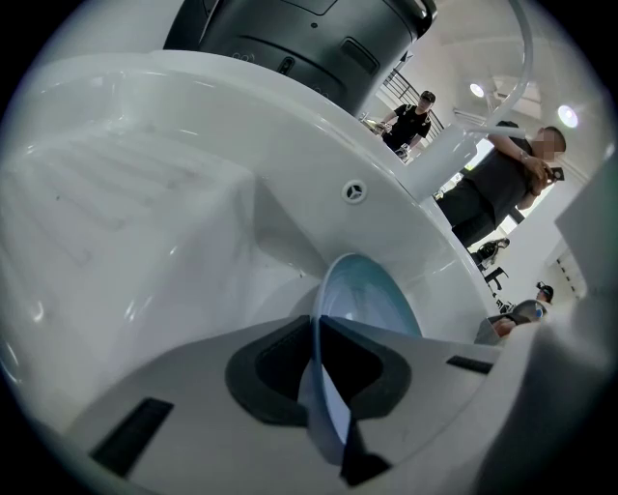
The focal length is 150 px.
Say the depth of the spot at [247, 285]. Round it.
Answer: 6 in
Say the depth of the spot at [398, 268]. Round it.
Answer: 10 in
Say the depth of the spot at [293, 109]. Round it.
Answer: 4 in
